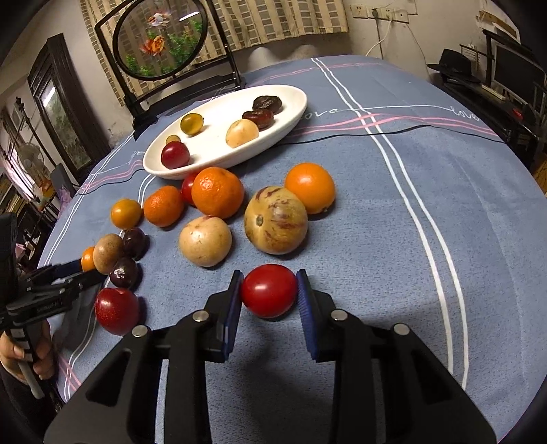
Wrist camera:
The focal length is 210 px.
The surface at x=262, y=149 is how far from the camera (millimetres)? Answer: approximately 207 millimetres
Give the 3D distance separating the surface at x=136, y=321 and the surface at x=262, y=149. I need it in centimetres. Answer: approximately 19.8 centimetres
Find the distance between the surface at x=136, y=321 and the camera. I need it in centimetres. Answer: approximately 12.7 centimetres
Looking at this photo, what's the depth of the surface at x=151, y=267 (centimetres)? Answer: approximately 17.0 centimetres
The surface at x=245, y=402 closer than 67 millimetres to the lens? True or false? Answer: false
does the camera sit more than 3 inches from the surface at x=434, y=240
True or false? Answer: true
